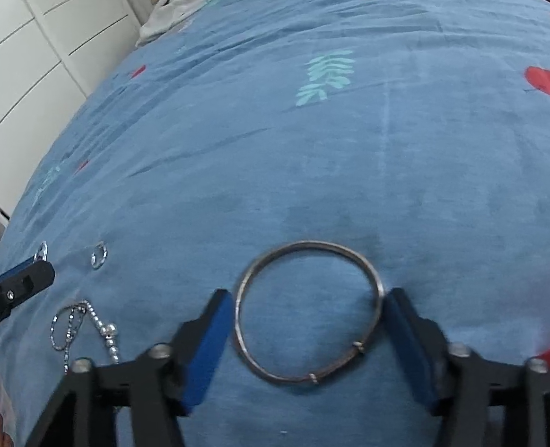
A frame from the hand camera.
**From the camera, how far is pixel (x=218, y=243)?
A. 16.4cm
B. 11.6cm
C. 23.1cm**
A

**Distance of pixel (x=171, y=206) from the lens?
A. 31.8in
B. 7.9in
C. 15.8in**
B

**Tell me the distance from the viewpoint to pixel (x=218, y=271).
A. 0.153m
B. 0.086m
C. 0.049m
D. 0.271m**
A

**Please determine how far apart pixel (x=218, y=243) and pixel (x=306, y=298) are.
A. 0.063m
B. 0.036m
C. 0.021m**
A

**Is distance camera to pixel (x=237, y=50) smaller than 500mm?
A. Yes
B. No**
A

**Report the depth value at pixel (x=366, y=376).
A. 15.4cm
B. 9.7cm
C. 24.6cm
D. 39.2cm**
B

